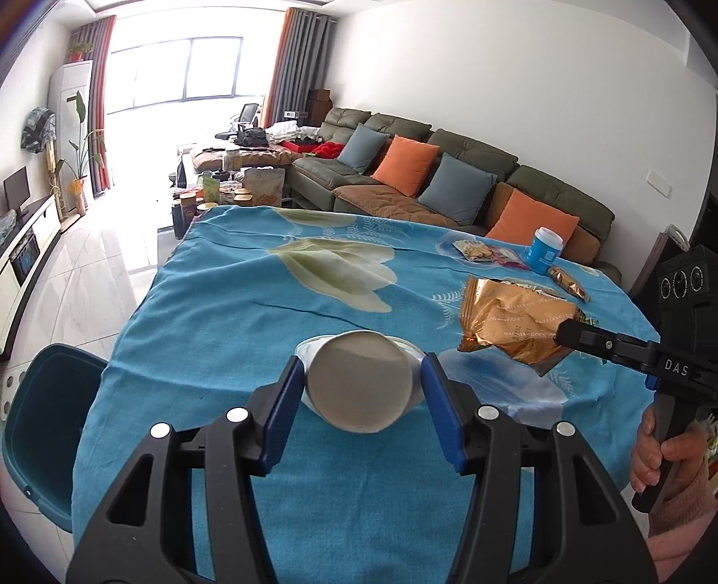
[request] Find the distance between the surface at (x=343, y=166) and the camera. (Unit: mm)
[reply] 2079 millimetres
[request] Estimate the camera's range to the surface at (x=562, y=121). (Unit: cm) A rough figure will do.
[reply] 116 centimetres
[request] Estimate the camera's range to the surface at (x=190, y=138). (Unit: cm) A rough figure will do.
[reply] 348 centimetres
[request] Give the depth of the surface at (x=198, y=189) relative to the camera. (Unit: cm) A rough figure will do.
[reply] 108 centimetres
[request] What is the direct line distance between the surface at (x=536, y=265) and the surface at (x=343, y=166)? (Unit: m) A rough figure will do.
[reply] 1.96 metres
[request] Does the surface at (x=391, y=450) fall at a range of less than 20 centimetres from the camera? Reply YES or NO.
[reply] YES
